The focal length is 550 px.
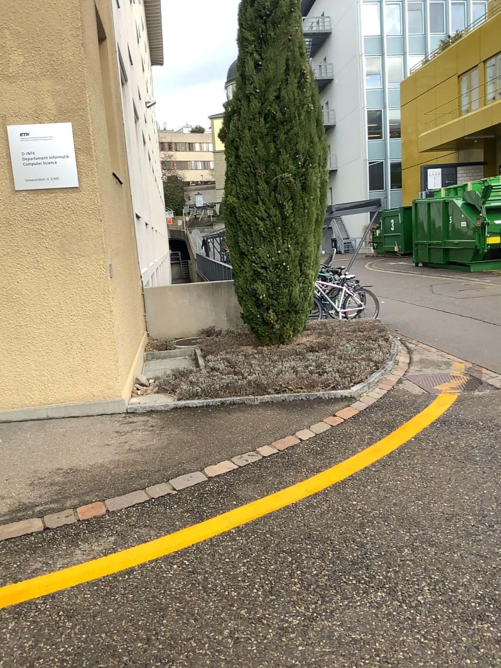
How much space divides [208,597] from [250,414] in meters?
2.38

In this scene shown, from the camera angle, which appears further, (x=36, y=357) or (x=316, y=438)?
(x=36, y=357)

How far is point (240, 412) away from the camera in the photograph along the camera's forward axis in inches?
189

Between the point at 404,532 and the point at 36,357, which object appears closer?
the point at 404,532

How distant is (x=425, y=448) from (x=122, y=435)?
225cm

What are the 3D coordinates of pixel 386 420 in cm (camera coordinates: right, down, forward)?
(110, 75, 446)

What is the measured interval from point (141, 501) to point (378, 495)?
55.2 inches

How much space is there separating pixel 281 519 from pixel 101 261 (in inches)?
108

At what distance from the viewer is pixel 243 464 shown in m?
3.78

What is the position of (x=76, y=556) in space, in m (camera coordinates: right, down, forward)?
(-0.86, 1.13, 2.73)

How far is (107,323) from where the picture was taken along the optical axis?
4797 mm

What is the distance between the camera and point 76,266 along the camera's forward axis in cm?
465

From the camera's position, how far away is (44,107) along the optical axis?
445 cm

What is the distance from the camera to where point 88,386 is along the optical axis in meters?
4.82

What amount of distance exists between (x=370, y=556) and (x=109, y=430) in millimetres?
2466

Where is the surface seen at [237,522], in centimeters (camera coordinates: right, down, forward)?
(-6, 106, 300)

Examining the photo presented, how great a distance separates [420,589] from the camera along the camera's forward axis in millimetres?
2404

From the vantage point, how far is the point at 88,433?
14.3ft

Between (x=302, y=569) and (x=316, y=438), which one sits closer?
(x=302, y=569)

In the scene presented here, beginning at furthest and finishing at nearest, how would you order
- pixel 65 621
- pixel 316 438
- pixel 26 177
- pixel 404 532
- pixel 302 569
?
pixel 26 177, pixel 316 438, pixel 404 532, pixel 302 569, pixel 65 621

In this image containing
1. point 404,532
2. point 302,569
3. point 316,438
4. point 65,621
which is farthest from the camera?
point 316,438

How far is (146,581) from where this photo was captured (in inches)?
99.3

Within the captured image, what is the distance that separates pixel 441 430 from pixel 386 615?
2.16 m
